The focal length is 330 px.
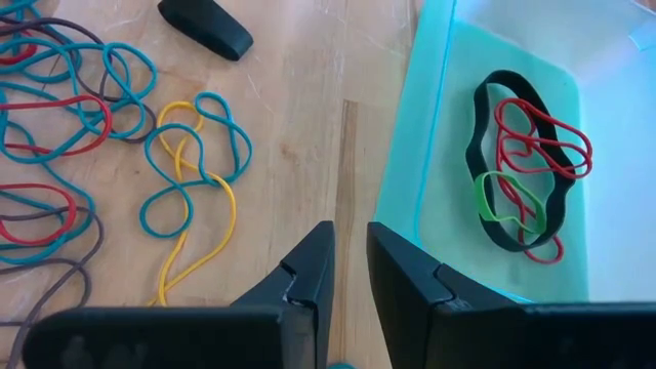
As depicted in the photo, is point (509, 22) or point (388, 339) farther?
point (509, 22)

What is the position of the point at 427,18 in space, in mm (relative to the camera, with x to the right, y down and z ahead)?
(83, -133, 271)

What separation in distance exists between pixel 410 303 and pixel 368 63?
0.680 ft

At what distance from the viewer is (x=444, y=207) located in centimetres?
22.0

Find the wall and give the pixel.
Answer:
(410,154)

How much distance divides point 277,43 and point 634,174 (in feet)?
0.91

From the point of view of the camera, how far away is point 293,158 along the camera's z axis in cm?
20.2

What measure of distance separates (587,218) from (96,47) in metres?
0.35

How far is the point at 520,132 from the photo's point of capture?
26.3 centimetres

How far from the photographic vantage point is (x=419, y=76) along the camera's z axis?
249 mm

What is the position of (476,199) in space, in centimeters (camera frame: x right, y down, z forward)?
(10.3, 1.2, 23.0)

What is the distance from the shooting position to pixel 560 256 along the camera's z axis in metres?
0.23

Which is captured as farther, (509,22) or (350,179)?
(509,22)

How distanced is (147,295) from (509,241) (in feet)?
0.69

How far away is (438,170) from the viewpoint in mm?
229

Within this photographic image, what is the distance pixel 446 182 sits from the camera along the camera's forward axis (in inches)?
8.96

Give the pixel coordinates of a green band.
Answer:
[480,197]

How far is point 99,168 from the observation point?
16.9 cm

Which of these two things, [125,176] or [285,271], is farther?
[125,176]
